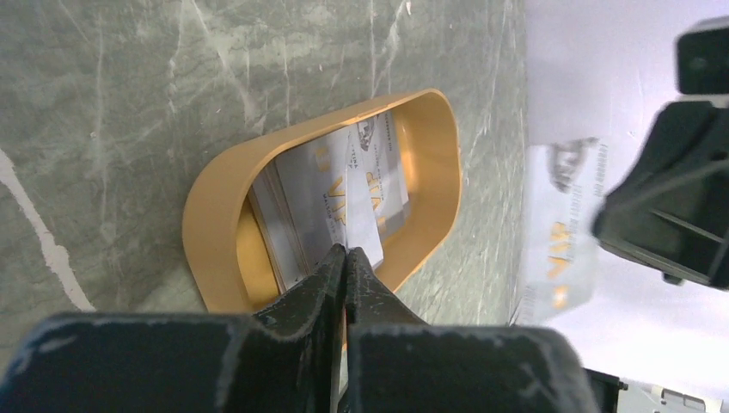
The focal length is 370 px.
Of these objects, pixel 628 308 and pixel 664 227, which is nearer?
pixel 664 227

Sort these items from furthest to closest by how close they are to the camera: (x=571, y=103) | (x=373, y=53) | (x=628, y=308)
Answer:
(x=628, y=308) > (x=571, y=103) > (x=373, y=53)

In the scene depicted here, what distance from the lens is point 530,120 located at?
0.617 meters

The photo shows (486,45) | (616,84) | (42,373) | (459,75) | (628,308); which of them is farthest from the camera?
(628,308)

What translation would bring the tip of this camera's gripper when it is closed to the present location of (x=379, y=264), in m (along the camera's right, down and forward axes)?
(0.016, 0.017, 0.082)

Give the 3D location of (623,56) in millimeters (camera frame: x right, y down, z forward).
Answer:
(373, -218, 526)

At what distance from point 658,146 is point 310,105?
7.99 inches

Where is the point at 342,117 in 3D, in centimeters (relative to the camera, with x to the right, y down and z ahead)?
(-1.0, -4.4, 17.7)

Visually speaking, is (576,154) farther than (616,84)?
No

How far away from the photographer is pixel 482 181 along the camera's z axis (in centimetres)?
43.5

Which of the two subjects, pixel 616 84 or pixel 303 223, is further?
pixel 616 84

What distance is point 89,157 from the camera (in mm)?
126

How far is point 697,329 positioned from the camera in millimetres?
618

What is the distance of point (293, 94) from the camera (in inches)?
7.69

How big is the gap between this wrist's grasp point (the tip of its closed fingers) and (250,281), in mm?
57

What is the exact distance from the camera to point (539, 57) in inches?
23.09

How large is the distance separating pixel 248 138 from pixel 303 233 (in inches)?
2.06

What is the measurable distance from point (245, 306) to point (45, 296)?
6.3 cm

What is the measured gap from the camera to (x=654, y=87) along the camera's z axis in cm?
51.9

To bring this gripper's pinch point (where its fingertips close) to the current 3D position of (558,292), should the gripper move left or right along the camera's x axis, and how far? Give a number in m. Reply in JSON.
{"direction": "right", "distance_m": 0.099}

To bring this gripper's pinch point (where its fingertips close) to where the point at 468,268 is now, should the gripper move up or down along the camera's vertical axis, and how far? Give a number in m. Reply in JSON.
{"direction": "down", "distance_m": 0.049}

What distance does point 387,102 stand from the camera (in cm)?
19.9

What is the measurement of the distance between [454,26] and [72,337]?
1.236 ft

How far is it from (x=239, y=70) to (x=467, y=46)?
277 mm

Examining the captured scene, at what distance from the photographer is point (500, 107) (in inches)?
18.44

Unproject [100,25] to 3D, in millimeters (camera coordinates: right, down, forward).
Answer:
(-90, -62, 125)
